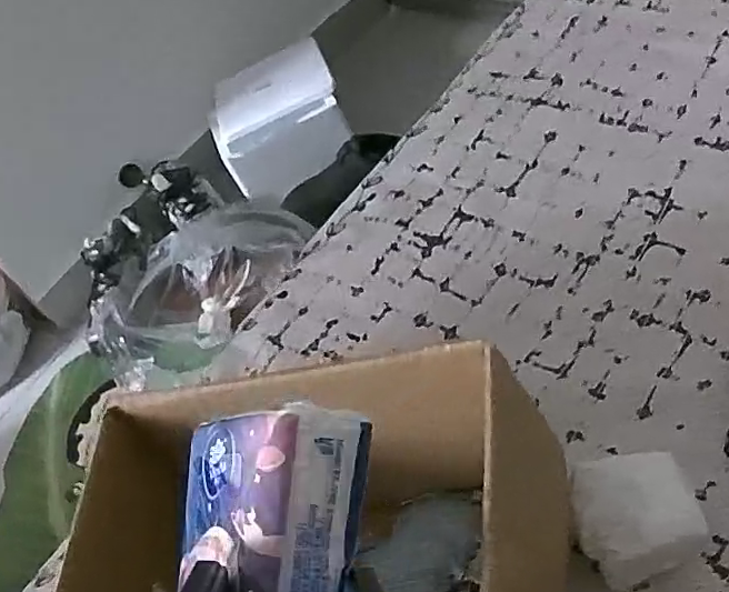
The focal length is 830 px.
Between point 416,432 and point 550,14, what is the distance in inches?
13.24

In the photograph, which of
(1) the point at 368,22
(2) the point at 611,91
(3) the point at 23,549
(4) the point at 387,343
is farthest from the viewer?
(1) the point at 368,22

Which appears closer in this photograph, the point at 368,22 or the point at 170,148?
the point at 170,148

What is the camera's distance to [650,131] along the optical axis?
1.345 feet

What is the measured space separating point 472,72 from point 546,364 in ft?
0.735

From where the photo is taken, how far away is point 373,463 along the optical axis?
0.304 m

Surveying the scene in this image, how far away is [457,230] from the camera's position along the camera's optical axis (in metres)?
0.420

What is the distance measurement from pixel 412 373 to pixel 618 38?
30.5 cm

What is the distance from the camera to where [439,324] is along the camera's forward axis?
1.283ft

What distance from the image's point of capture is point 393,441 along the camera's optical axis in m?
0.292

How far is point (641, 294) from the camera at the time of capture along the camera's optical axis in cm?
35.5

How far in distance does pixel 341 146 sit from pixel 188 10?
0.403 metres

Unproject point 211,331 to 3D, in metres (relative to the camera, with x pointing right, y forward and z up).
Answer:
(-0.206, 1.111, -0.047)

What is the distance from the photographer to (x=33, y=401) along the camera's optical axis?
1230mm

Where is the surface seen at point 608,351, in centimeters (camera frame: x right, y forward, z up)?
(10.5, 34.6, -2.2)

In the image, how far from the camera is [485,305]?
1.275ft

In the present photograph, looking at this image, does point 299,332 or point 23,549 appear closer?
point 299,332
